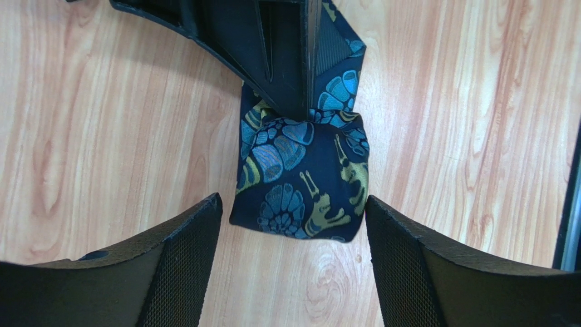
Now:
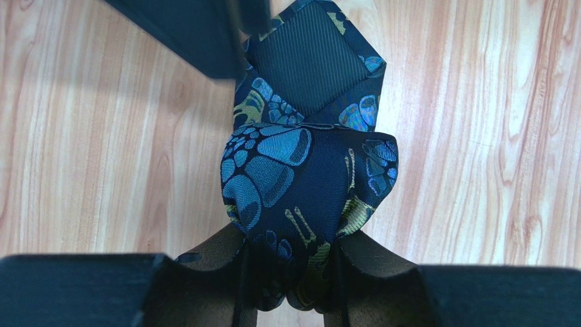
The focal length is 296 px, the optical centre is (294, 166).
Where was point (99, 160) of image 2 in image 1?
[144, 158]
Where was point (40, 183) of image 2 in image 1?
[91, 176]
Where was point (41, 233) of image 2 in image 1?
[90, 219]
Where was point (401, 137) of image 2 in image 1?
[392, 150]
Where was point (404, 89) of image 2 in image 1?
[397, 113]
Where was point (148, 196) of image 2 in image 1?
[186, 190]
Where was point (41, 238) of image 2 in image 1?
[91, 223]
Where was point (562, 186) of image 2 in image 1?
[509, 192]
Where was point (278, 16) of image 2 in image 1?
hidden
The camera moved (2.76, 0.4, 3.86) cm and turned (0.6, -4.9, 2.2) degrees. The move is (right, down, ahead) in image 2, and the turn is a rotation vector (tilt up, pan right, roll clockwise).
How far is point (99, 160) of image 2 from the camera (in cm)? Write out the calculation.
Same point in image 1: (144, 158)
Lens distortion: small
With the camera's turn undone = (144, 158) rotated by (-0.6, 4.9, -2.2) degrees = (174, 166)
Disparity in x = 174 - 99 = 75 px
Pixels from centre = 174 - 294 = -120 px
Depth = (focal length * move right - pixels from centre * move ahead) / disparity = (296 * 2.76 - (-120) * 3.86) / 75 = (816.96 - (-463.2)) / 75 = 1280.16 / 75 = 17.1 cm
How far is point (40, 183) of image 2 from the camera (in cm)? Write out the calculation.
Same point in image 1: (91, 176)
Lens distortion: small
With the camera's turn undone = (91, 176) rotated by (-0.6, 4.9, -2.2) degrees = (127, 185)
Disparity in x = 127 - 40 = 87 px
Pixels from centre = 127 - 294 = -167 px
Depth = (focal length * move right - pixels from centre * move ahead) / disparity = (296 * 2.76 - (-167) * 3.86) / 87 = (816.96 - (-644.62)) / 87 = 1461.58 / 87 = 16.8 cm
